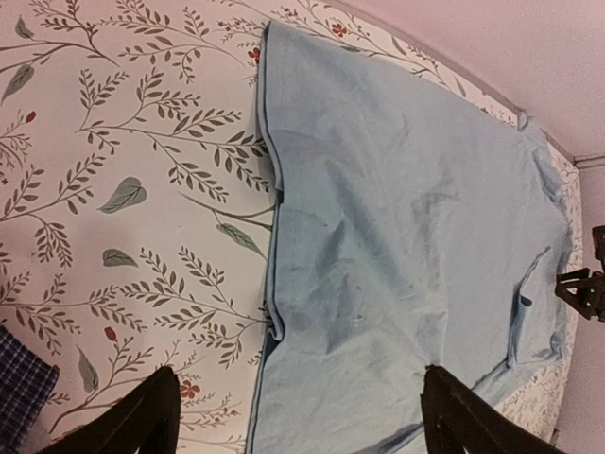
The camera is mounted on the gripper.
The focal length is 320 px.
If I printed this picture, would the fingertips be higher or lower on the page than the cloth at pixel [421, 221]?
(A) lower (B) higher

A

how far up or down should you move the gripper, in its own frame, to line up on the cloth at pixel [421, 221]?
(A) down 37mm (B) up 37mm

A

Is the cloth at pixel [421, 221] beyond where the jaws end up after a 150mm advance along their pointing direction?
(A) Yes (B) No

A

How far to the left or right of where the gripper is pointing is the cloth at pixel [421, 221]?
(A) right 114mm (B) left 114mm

A

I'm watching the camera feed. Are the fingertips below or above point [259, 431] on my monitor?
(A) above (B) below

A

